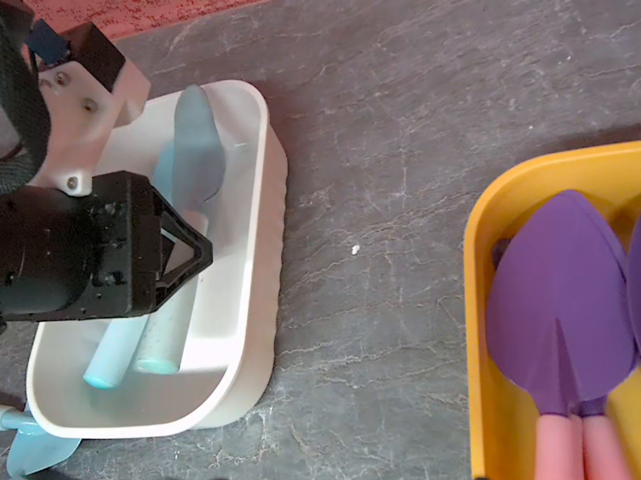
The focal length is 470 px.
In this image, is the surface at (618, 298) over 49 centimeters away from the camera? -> no
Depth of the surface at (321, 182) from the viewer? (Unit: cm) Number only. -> 38.4
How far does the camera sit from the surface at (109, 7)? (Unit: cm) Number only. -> 58.8
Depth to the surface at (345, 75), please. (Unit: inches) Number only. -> 16.6
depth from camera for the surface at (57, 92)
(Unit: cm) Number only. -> 24.9
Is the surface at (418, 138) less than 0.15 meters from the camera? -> no
